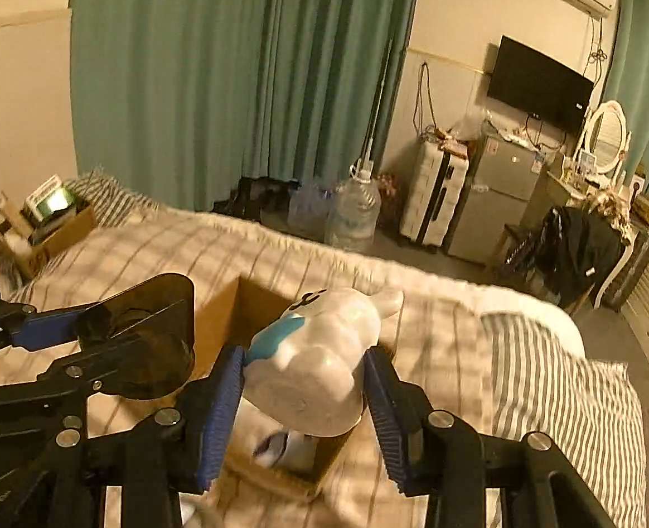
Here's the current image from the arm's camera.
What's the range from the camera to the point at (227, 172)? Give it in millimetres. About 2057 mm.
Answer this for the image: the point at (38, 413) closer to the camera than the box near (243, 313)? Yes.
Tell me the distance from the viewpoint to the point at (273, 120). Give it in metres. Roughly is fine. About 2.24 m.
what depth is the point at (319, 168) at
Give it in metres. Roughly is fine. About 2.40 m.
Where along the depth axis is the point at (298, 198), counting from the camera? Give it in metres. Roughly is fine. About 2.06 m.
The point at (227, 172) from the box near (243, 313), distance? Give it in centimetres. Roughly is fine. About 179 cm.
